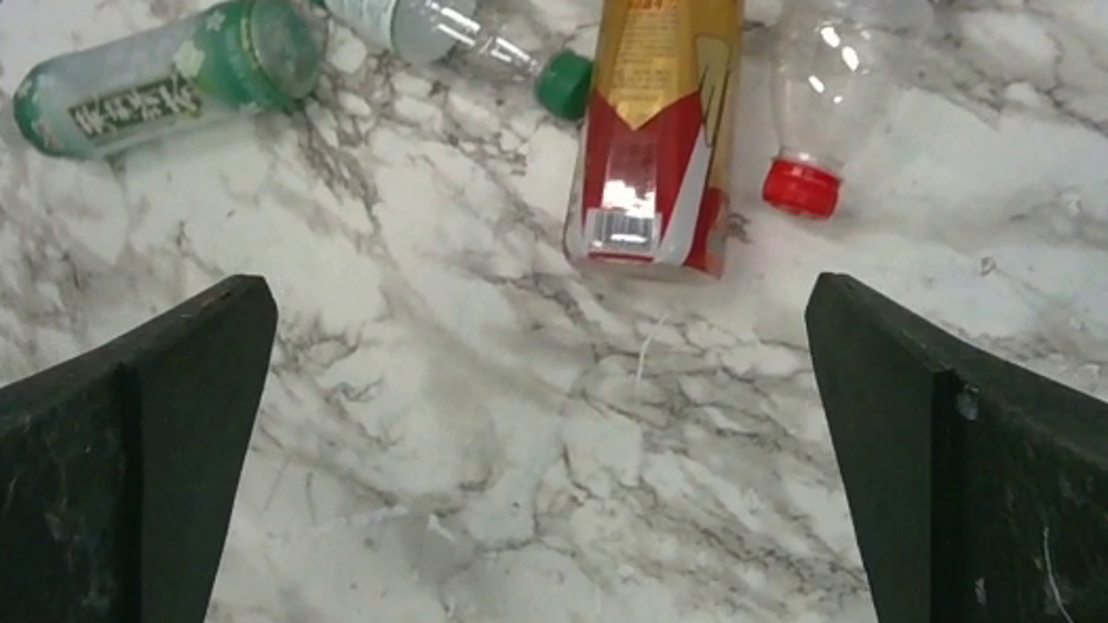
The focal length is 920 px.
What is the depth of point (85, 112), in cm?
51.7
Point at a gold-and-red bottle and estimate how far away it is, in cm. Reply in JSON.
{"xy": [646, 197], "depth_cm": 38.3}
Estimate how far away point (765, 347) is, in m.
0.42
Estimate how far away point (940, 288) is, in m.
0.40
